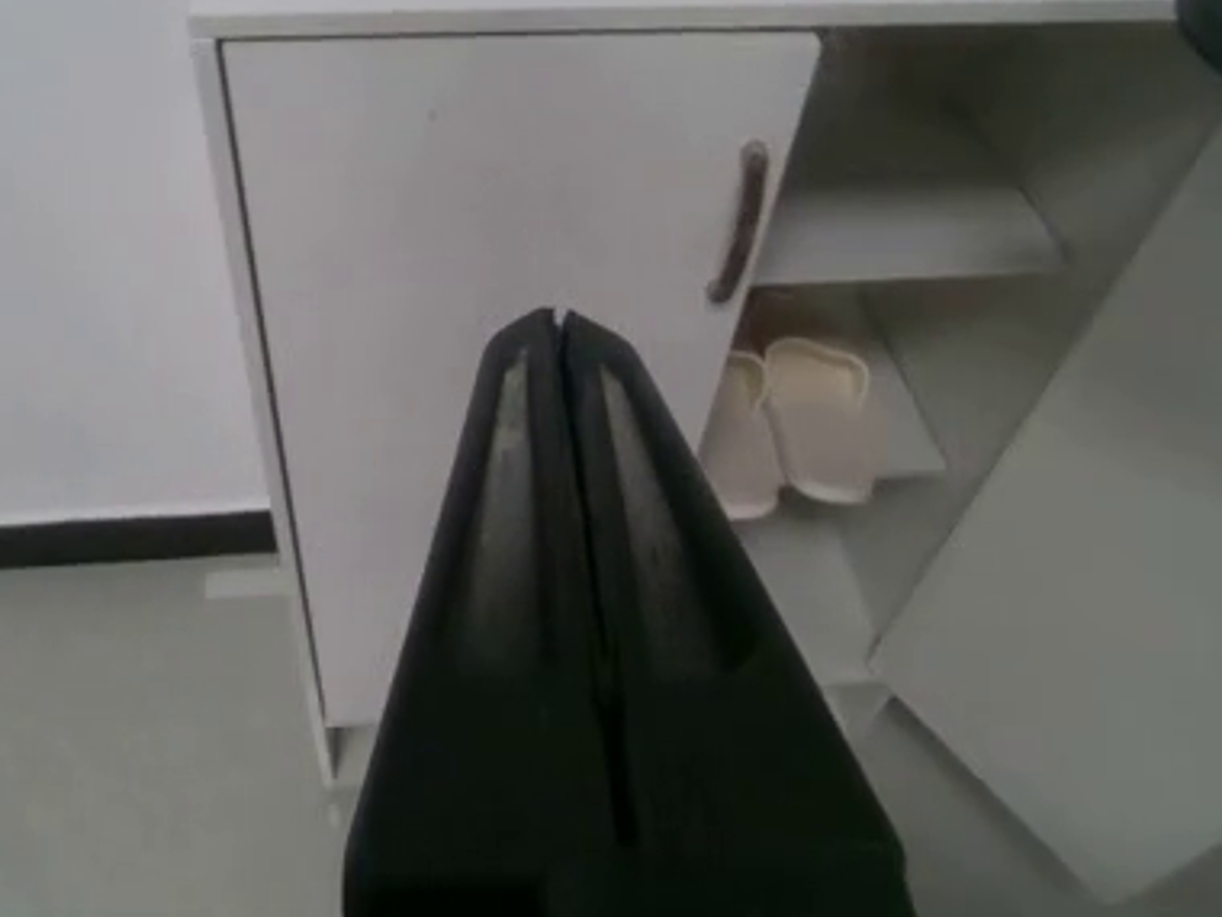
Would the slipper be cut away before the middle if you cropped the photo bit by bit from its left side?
no
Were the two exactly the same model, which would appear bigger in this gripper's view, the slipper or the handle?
the handle
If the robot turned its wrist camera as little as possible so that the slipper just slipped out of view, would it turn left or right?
left
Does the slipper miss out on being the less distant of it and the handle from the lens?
yes
